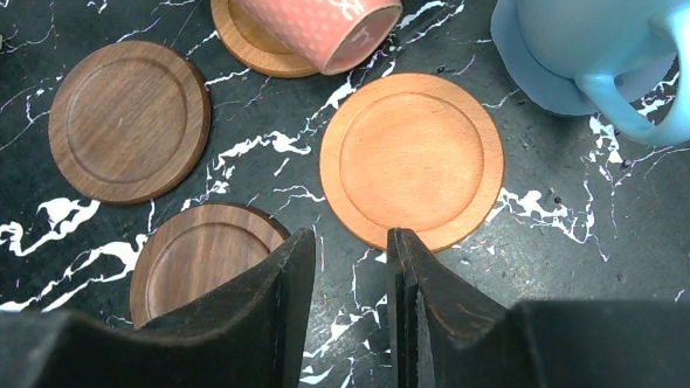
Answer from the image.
Sharing only one half of the picture, left or right, which half would mostly leave out the grey-blue coaster at x=554, y=92?
Answer: Left
Would you need to add to the grey-blue coaster at x=554, y=92's x-coordinate to reach the centre's x?
Answer: No
